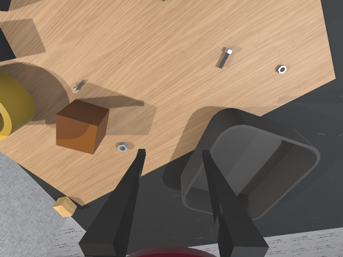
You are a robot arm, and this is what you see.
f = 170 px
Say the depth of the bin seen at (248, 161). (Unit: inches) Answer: 13.1in, roughly.
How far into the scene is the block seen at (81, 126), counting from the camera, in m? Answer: Close to 0.239m.
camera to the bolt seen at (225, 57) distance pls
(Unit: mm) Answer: Its depth is about 233mm.
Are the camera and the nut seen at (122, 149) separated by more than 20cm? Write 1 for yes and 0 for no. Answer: 1
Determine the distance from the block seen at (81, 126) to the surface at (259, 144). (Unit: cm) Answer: Just about 29.5cm.
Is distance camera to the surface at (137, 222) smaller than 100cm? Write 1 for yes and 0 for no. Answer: 1
